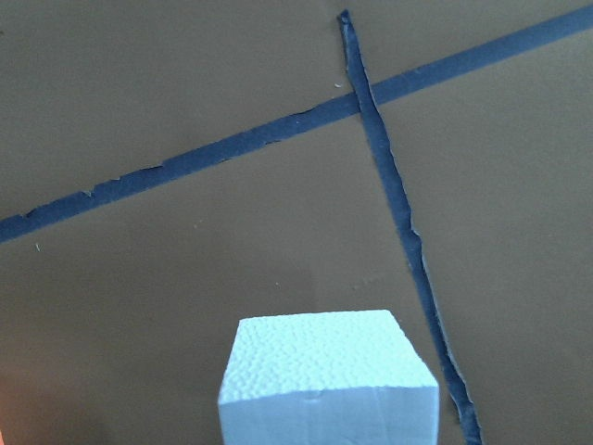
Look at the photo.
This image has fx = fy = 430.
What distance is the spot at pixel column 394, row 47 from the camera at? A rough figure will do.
The depth is 196 mm.

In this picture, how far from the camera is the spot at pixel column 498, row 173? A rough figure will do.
204 mm or so.

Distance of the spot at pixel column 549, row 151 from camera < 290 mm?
Yep.

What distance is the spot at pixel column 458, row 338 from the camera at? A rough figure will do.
Its depth is about 212 mm.

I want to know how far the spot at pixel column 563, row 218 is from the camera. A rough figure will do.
Around 207 mm.

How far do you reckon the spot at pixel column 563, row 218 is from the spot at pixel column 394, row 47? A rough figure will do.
About 115 mm.

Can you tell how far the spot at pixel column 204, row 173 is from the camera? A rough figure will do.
The spot at pixel column 204, row 173 sits about 199 mm away.

